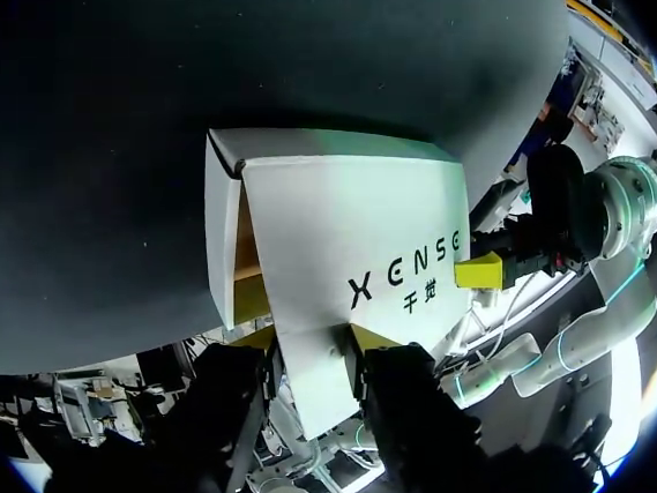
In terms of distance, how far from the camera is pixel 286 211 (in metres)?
0.088

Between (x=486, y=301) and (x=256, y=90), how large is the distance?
157.0 centimetres

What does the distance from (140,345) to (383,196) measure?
283 millimetres

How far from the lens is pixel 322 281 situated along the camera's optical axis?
0.339ft

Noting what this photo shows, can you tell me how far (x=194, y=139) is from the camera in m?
0.092

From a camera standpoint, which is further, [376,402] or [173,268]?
[173,268]

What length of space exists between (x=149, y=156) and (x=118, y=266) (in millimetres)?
81

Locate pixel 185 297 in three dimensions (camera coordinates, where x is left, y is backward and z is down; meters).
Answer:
(0.122, -0.180, 0.045)

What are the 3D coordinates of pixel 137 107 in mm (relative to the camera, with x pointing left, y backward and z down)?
(75, -63, -55)

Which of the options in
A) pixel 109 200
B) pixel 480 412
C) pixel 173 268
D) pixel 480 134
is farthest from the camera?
pixel 480 412

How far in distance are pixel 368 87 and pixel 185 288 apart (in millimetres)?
196

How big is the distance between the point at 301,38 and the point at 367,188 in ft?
0.259

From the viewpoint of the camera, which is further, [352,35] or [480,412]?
[480,412]

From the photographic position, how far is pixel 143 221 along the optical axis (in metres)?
0.105

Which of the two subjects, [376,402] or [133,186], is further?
[133,186]

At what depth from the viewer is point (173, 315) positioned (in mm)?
191

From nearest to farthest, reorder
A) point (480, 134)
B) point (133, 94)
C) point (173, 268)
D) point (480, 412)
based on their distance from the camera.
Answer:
1. point (133, 94)
2. point (173, 268)
3. point (480, 134)
4. point (480, 412)

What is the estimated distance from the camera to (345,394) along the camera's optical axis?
0.437ft

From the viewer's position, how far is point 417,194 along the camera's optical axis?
0.143 m

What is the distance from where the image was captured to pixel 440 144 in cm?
22.2

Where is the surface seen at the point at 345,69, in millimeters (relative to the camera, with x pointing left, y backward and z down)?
(-10, -105, -93)

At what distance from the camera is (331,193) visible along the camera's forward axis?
3.90 inches

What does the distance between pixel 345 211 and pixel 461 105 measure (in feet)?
0.630
